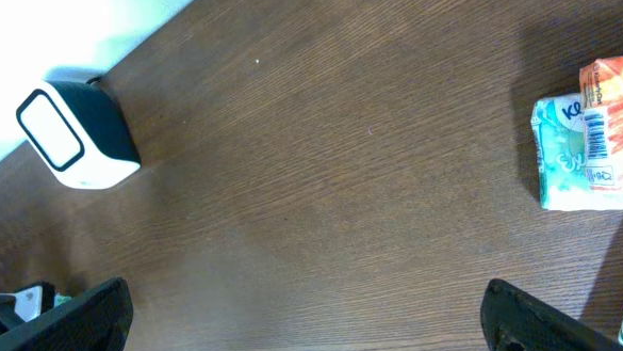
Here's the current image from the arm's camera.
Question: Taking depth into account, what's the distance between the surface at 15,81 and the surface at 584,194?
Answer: ~57.4 cm

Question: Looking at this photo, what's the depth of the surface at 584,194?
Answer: ~22.2 cm

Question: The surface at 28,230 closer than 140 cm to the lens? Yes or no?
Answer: Yes

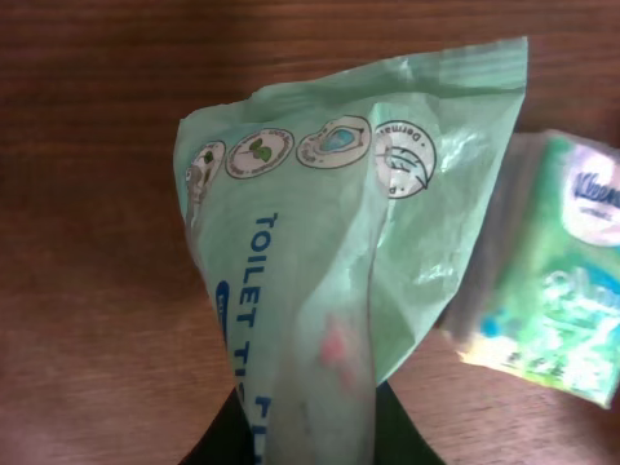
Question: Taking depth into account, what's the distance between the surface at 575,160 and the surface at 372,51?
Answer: ~7.4 cm

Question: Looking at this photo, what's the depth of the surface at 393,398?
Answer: ~7.3 cm

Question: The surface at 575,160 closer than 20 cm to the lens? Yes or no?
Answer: Yes

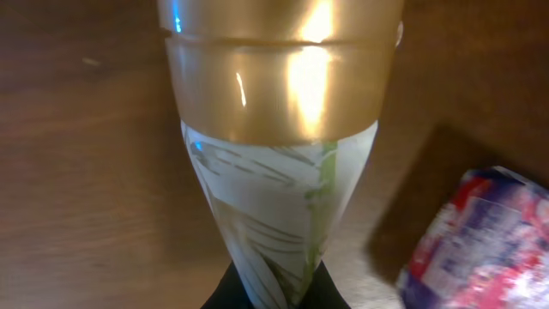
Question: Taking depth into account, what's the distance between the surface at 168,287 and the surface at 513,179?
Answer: ~27.6 cm

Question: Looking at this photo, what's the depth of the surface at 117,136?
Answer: ~22.0 cm

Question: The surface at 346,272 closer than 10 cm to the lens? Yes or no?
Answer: No

